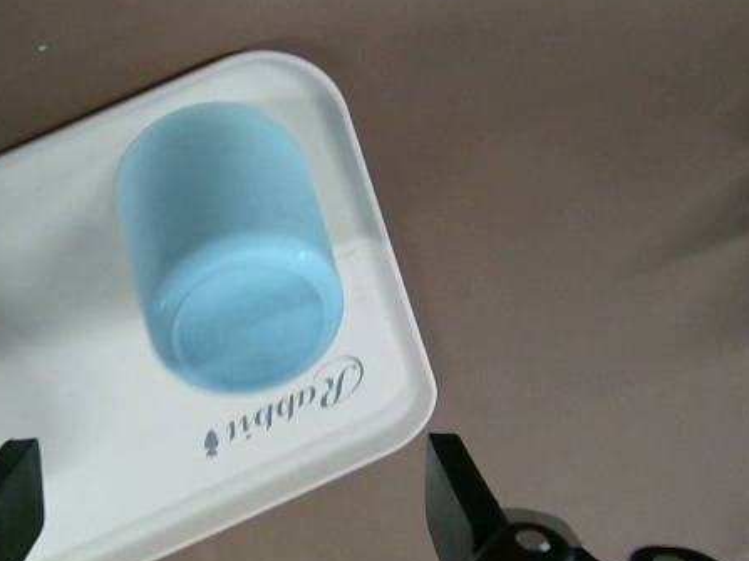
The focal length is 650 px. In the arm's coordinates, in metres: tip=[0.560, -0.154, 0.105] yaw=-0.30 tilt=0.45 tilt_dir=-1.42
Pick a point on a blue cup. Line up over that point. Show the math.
Blue cup: pixel (233, 267)
Going straight down, the gripper lands at: (225, 385)
Gap right in the picture ≈ 0.005 m
Gap up in the picture ≈ 0.038 m
Picture right, in the arm's axes = (cos(yaw), sin(yaw)) = (cos(-0.30), sin(-0.30)) = (0.955, -0.296)
Picture up, in the arm's axes = (-sin(yaw), cos(yaw)) = (0.296, 0.955)
Move = gap right * picture right + gap up * picture up = 0.005 * (0.955, -0.296) + 0.038 * (0.296, 0.955) = (0.016, 0.035) m
New position = tip + move = (0.560, -0.154) + (0.016, 0.035) = (0.576, -0.119) m
Distance to move = sqrt(0.016^2 + 0.035^2) = 0.038 m
Lined up before the move (within 0.02 m)? 0.038 >= 0.02, so no
